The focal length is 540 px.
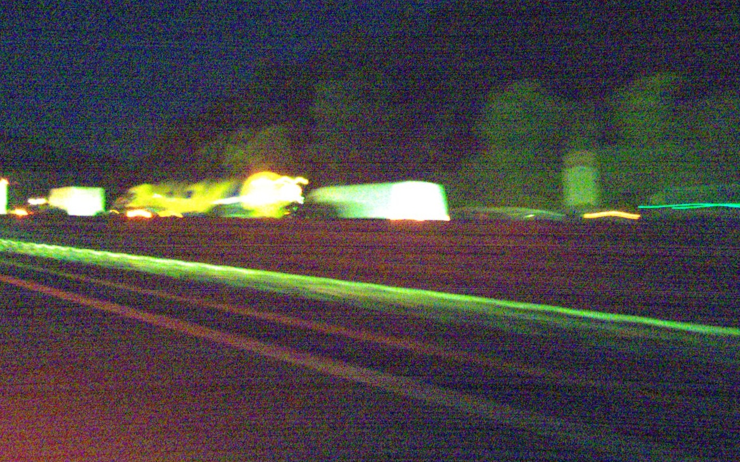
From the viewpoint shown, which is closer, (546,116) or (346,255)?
(346,255)

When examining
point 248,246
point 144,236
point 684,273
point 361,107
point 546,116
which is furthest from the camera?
point 361,107

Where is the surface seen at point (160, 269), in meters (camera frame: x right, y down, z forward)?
(-4.50, 0.79, 11.84)

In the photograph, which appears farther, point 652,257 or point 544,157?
point 544,157

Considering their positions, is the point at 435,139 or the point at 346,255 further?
the point at 435,139

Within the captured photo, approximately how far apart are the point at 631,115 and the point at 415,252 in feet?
83.9

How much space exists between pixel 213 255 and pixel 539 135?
26.5m

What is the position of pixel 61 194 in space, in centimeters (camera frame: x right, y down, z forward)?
(-2592, -300, 4598)

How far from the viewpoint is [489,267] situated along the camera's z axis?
5343mm

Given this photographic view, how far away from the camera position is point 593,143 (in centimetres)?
3035

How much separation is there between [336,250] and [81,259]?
10.8 m

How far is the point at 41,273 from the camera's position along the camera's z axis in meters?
12.6

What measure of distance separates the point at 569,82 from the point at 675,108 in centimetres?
3829

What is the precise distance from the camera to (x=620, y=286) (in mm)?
4537

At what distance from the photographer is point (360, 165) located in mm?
74559

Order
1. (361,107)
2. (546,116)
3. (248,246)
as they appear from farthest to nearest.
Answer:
1. (361,107)
2. (546,116)
3. (248,246)

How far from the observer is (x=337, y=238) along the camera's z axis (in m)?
6.76

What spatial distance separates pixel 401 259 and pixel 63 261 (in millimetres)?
11305

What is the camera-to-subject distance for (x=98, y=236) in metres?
11.7

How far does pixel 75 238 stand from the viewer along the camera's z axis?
1254 centimetres

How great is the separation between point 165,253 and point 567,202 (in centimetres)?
2567

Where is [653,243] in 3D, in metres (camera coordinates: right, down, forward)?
(2.31, 0.10, 4.34)

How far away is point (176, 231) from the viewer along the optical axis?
941 cm
